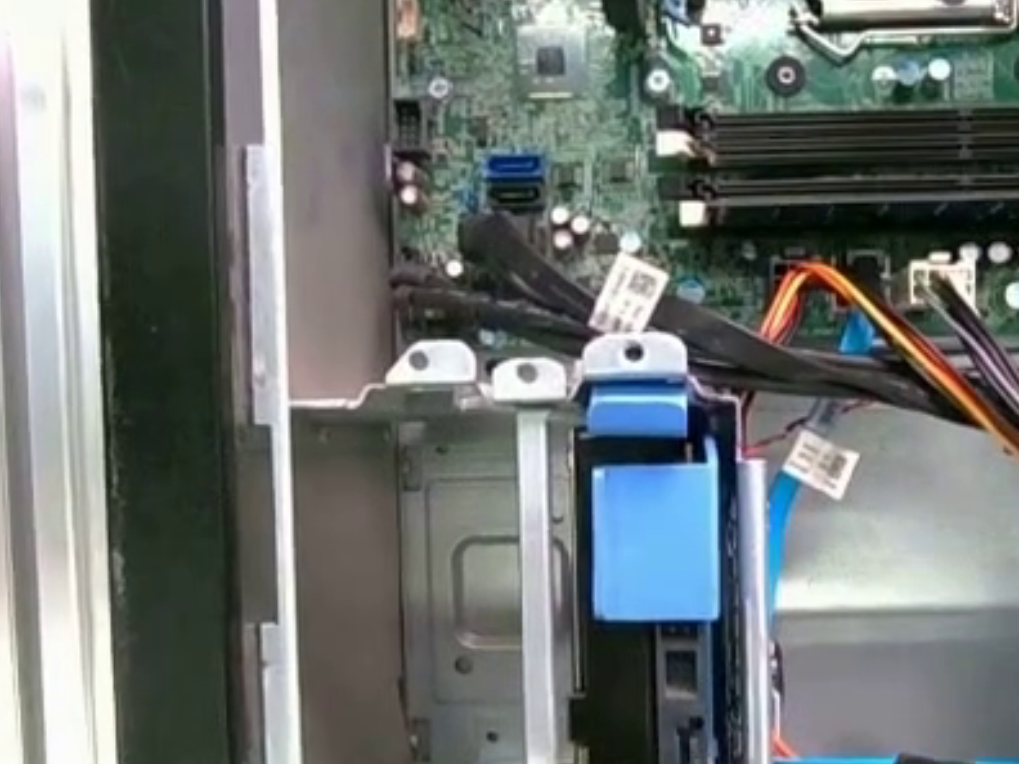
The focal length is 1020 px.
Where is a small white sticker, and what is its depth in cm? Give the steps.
Pixel: (827, 466)
Endpoints: (791, 448), (851, 478)
Span in the image = sqrt((851 - 791)**2 + (478 - 448)**2) = 67 px
Actual span ~ 1.8 cm
Distance from the camera = focal length * actual span / span in the image = 1020 * 1.8 / 67 = 27.4 cm
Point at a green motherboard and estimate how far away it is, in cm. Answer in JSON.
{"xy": [510, 63], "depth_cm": 30.7}
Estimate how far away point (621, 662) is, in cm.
17.5
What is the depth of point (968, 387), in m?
0.252
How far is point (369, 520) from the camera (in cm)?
28.6
